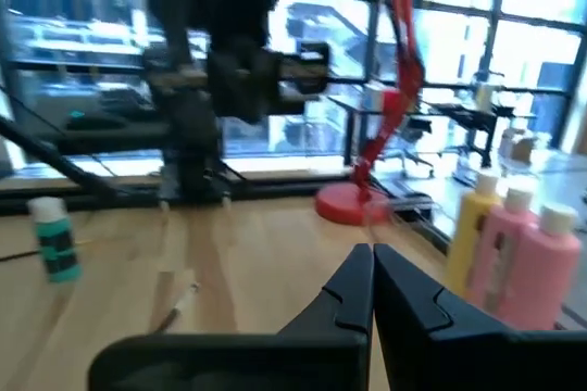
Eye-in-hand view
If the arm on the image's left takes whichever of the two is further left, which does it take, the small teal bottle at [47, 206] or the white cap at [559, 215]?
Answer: the small teal bottle
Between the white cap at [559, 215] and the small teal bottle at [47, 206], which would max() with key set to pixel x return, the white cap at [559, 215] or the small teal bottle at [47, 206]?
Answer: the white cap
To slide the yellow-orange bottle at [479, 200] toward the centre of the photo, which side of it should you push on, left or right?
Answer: right
